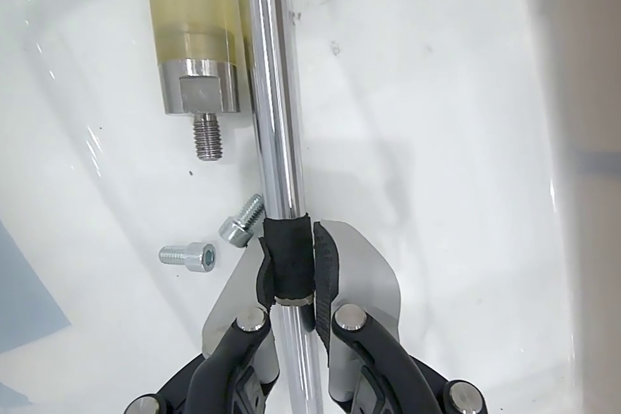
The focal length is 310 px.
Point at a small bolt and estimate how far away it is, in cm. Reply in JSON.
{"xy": [198, 256], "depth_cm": 13.2}
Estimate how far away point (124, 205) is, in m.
0.130
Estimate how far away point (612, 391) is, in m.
0.134
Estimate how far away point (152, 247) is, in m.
0.137
